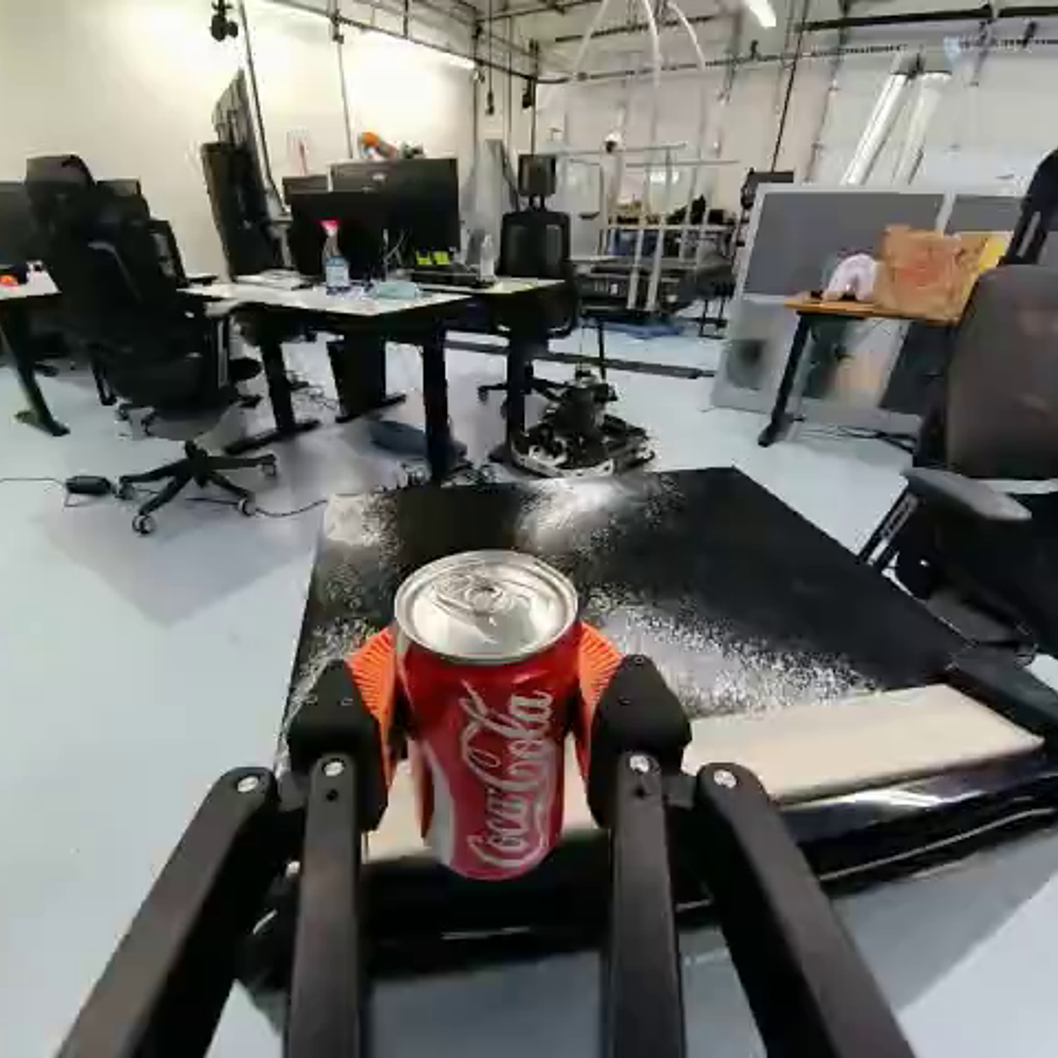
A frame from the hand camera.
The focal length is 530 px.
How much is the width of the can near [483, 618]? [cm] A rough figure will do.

Approximately 5 centimeters

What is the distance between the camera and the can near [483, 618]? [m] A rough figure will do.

Approximately 0.16 meters

